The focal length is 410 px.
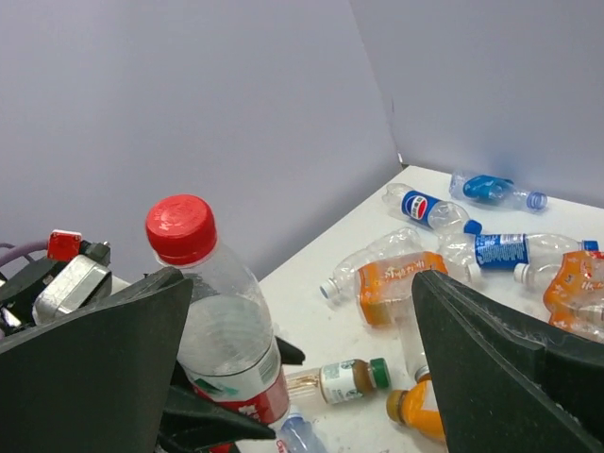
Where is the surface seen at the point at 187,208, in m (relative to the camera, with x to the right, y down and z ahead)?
(-0.056, -0.009, 0.200)

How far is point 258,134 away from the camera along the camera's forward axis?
0.85 metres

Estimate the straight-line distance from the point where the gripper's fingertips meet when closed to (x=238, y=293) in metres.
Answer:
0.08

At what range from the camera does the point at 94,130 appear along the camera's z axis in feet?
2.27

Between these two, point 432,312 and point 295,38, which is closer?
point 432,312

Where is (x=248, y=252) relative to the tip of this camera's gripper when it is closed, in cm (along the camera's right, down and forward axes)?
(-11.8, 4.0, 77.3)

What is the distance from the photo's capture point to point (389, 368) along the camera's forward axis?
0.60 metres

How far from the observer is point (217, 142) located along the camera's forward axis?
81.1 centimetres

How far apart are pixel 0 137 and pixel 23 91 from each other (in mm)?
79

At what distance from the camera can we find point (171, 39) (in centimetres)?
71.3

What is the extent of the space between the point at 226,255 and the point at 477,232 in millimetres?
626

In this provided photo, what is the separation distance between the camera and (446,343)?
0.376 ft

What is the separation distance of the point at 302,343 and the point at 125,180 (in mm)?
428

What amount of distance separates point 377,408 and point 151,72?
0.65 meters

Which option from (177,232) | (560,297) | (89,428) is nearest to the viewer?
(89,428)

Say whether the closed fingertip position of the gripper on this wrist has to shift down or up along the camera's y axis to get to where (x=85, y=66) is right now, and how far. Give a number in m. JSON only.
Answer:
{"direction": "up", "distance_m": 0.275}

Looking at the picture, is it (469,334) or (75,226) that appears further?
(75,226)

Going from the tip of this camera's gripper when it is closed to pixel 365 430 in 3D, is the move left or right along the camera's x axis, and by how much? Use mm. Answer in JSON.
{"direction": "right", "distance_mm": 86}

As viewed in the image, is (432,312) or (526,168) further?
(526,168)

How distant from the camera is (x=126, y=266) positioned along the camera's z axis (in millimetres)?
786

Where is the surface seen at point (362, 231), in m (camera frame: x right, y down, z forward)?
(0.135, 0.012, 0.906)

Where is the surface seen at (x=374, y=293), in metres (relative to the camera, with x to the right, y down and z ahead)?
(0.114, 0.107, 0.647)

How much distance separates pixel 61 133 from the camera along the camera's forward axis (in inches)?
26.31

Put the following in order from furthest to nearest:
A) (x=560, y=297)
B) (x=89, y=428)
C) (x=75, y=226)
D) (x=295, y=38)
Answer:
(x=295, y=38) > (x=75, y=226) > (x=560, y=297) > (x=89, y=428)

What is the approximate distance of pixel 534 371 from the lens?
0.07m

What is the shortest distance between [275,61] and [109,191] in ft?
1.33

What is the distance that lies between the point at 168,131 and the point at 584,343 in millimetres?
766
